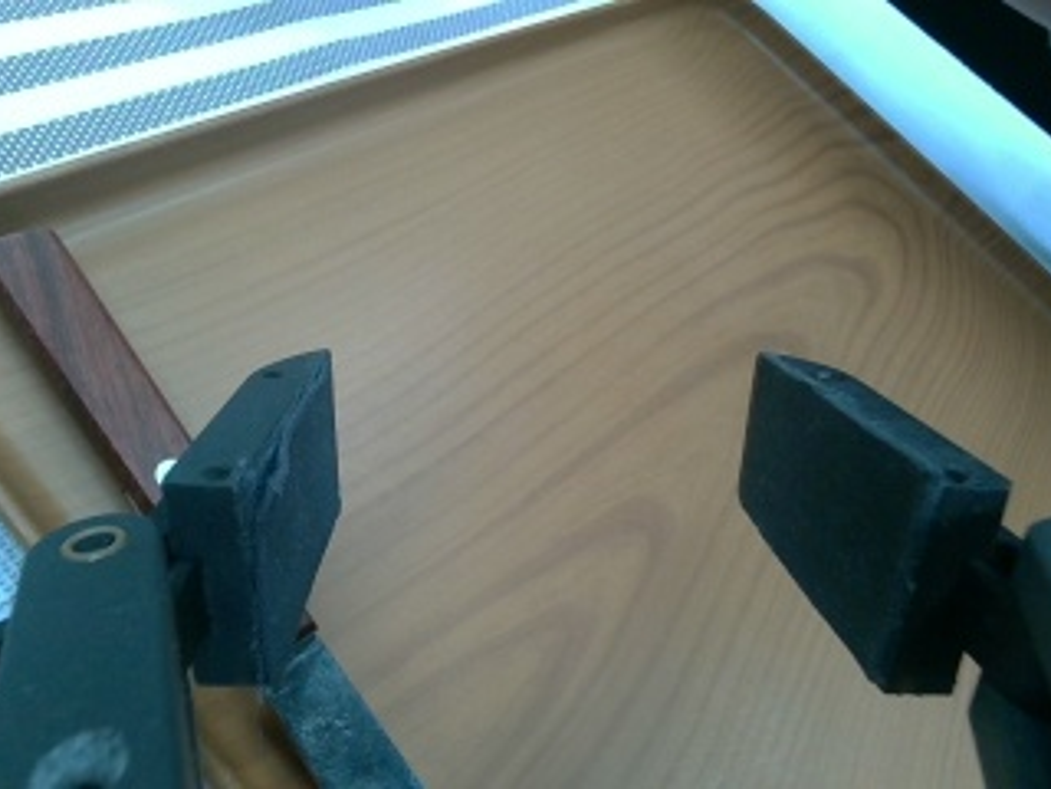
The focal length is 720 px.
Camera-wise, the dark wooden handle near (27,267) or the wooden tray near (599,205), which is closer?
The dark wooden handle
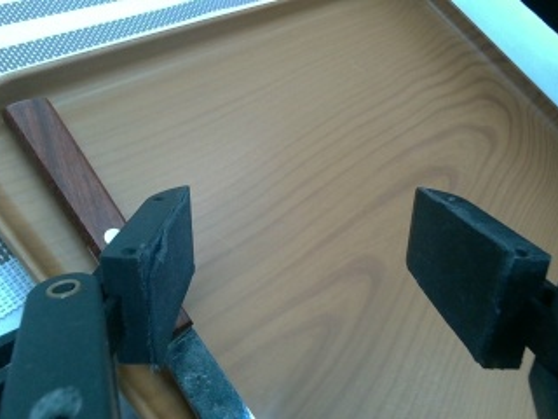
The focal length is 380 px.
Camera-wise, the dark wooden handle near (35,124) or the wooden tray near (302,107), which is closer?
The dark wooden handle
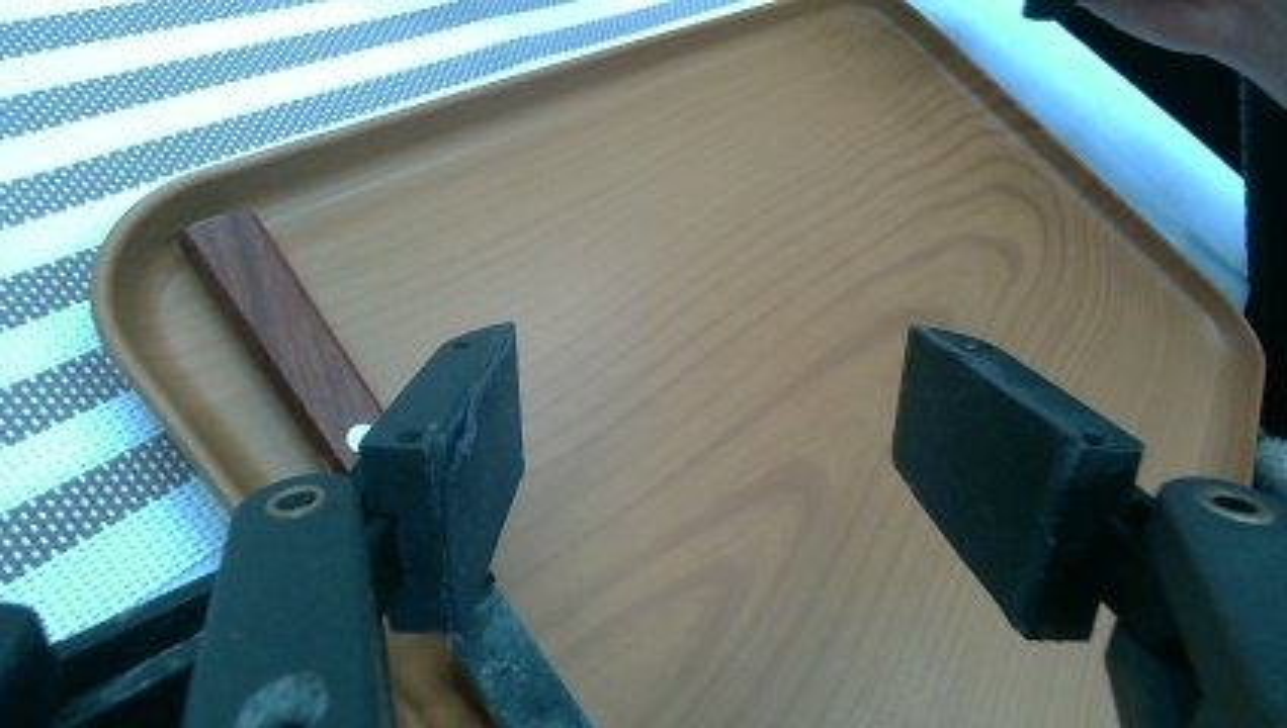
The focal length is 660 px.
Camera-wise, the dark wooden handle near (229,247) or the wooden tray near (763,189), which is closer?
The dark wooden handle
